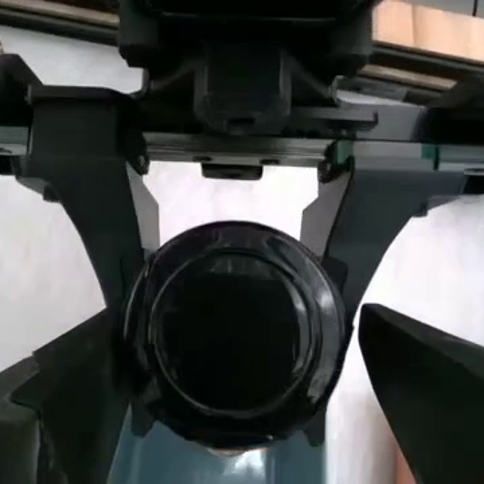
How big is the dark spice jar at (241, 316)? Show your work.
Physical span ≈ 4.6 cm
Opposite edges: (193, 439), (276, 231)
Apparent span = √((276 − 193)² + (439 − 231)²) = 224 px
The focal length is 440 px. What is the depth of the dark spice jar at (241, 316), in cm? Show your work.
Distance from the camera = focal length × physical span / apparent span = 440 × 4.6 / 224 = 9.0 cm
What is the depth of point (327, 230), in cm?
12.3
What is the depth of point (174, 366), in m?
0.087
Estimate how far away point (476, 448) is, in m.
0.066
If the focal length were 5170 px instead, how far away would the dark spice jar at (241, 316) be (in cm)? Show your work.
Distance from the camera = focal length × physical span / apparent span = 5170 × 4.6 / 224 = 106.2 cm
